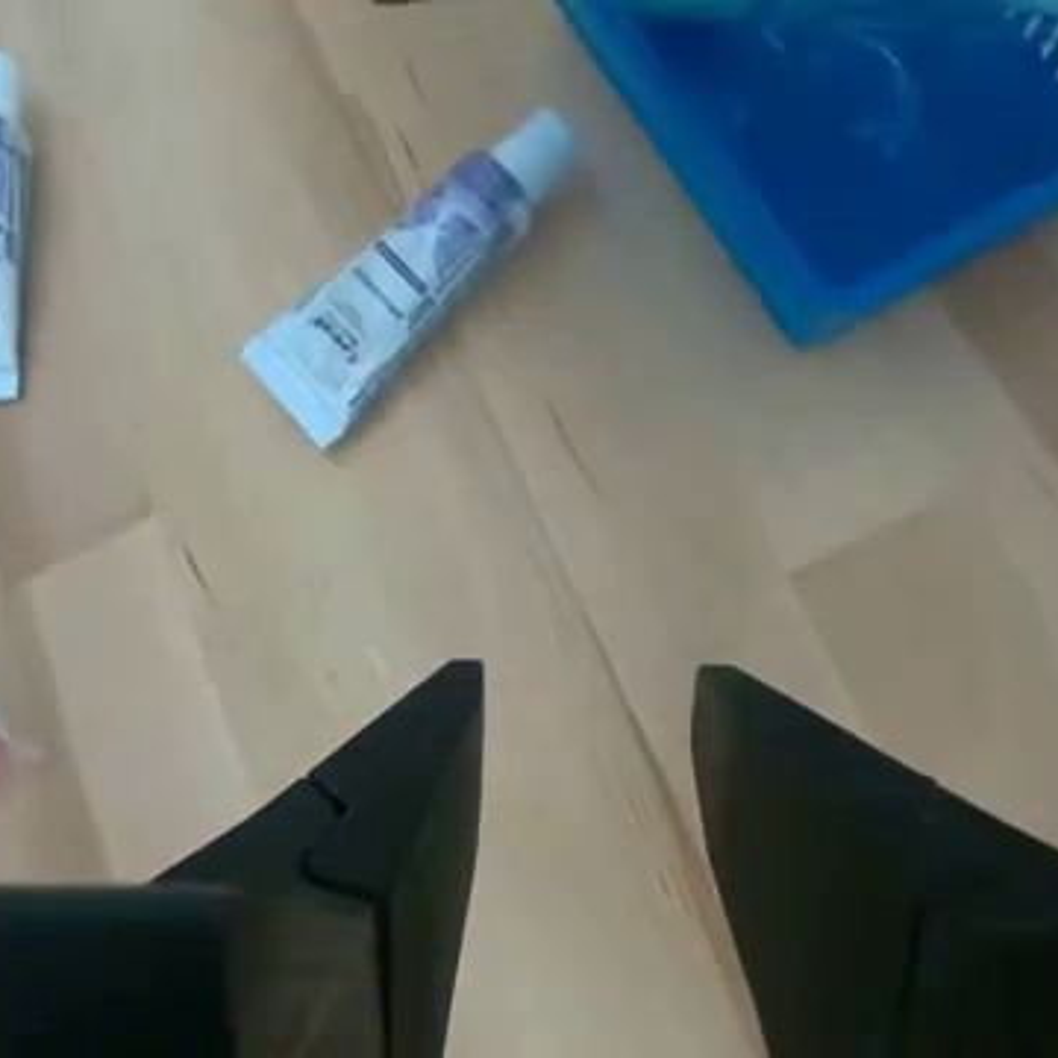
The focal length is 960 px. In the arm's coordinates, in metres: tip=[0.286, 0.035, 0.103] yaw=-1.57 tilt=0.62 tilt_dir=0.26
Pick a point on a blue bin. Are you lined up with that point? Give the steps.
Blue bin: at (868, 145)
Where the gripper would land if it went straight down: (654, 733)
Error right in the image ≈ 0.058 m
Error up in the image ≈ 0.145 m
Image right, in the arm's axes = (cos(yaw), sin(yaw)) = (cos(-1.57), sin(-1.57)) = (0.001, -1.000)
Image up, in the arm's axes = (-sin(yaw), cos(yaw)) = (1.000, 0.001)
Move = error right × image right + error up × image up = 0.058 × (0.001, -1.000) + 0.145 × (1.000, 0.001) = (0.145, -0.058) m
Target = tip + move = (0.286, 0.035) + (0.145, -0.058) = (0.431, -0.023) m
Length of the move = √(0.145² + (-0.058)²) = 0.156 m
Lined up (within 0.02 m)? 0.156 ≥ 0.02, so no
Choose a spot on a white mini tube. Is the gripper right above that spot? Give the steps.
White mini tube: at (327, 357)
Where the gripper would land if it went straight down: (654, 733)
Error right in the image ≈ -0.079 m
Error up in the image ≈ 0.093 m
Image right, in the arm's axes = (cos(yaw), sin(yaw)) = (cos(-1.57), sin(-1.57)) = (0.001, -1.000)
Image up, in the arm's axes = (-sin(yaw), cos(yaw)) = (1.000, 0.001)
Move = error right × image right + error up × image up = -0.079 × (0.001, -1.000) + 0.093 × (1.000, 0.001) = (0.093, 0.079) m
Target = tip + move = (0.286, 0.035) + (0.093, 0.079) = (0.379, 0.114) m
Length of the move = √(0.093² + 0.079²) = 0.122 m
Lined up (within 0.02 m)? 0.122 ≥ 0.02, so no
